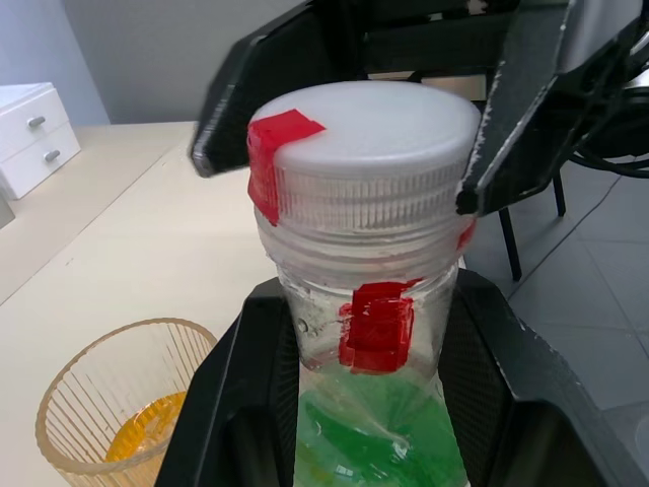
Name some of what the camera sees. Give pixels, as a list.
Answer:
- glass (127,401)

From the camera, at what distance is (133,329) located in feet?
0.620

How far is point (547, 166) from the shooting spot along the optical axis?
0.069 metres

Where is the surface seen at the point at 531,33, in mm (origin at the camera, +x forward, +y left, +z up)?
(65, -34, 35)

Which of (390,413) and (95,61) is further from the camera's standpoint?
(95,61)

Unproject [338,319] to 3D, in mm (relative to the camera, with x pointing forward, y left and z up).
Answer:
(65, -2, -12)

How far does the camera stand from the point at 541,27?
65 mm

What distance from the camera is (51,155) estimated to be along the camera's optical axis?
54.9cm

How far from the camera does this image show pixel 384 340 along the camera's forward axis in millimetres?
65

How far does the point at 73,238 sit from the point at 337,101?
1.455ft

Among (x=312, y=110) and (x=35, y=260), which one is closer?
(x=312, y=110)

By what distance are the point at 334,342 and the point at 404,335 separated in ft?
0.040

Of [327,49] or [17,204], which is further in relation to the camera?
[17,204]

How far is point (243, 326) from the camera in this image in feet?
0.226

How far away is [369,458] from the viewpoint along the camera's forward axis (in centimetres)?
9.6

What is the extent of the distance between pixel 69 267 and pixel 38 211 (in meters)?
0.144

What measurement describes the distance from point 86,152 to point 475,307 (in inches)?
27.45

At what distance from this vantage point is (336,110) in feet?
0.210
